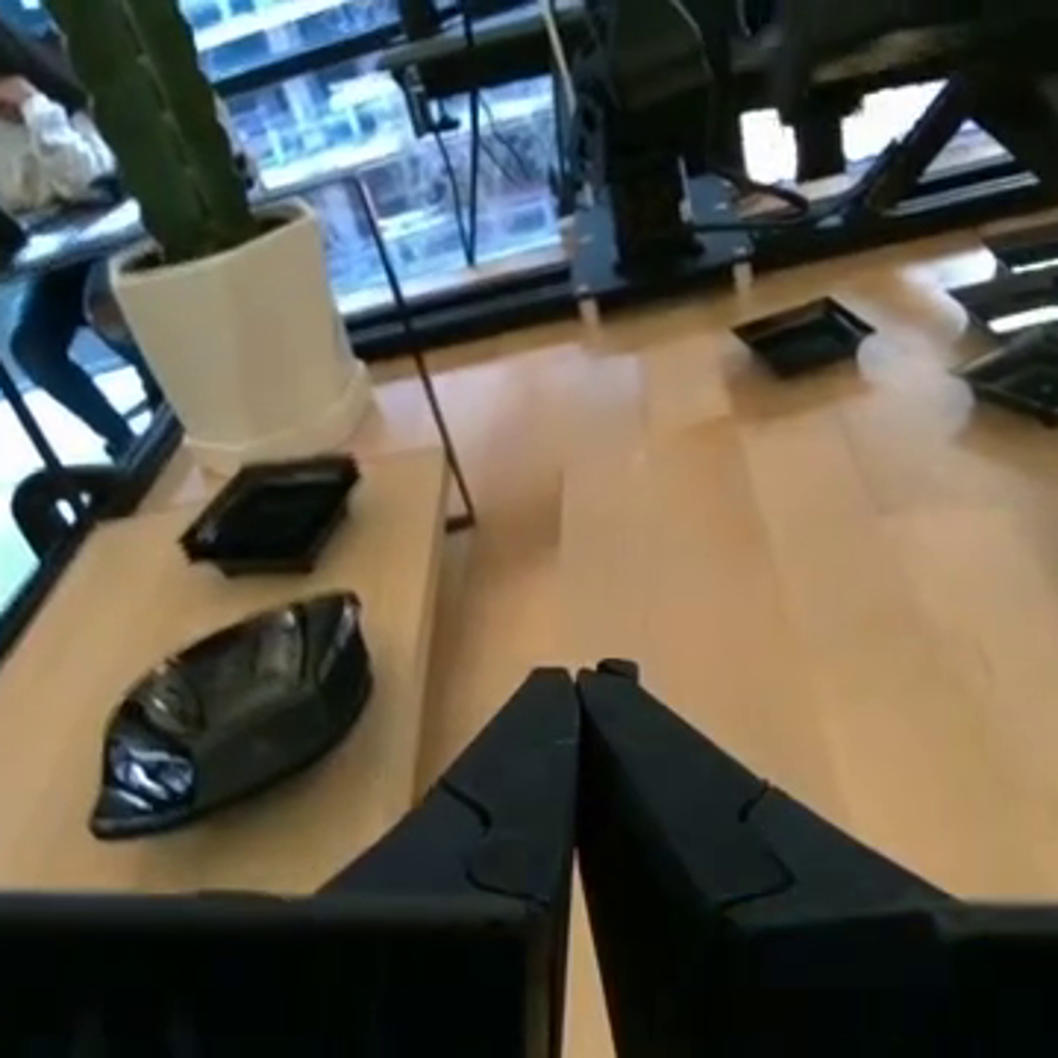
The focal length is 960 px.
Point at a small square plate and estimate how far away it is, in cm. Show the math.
Position in the image: (277, 509)
Edge pixels: (197, 519), (344, 512)
Span in pixels = √((344 - 197)² + (519 - 512)²) = 147 px
Actual span ≈ 6.5 cm
Distance = focal length × actual span / span in pixels = 960 × 6.5 / 147 = 42.4 cm
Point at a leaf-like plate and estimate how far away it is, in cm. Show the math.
Position in the image: (236, 706)
Edge pixels: (103, 779), (366, 648)
Span in pixels = √((366 - 103)² + (779 - 648)²) = 294 px
Actual span ≈ 9.1 cm
Distance = focal length × actual span / span in pixels = 960 × 9.1 / 294 = 29.7 cm
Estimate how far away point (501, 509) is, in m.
0.502
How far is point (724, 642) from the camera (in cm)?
37.5
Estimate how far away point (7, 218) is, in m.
1.850
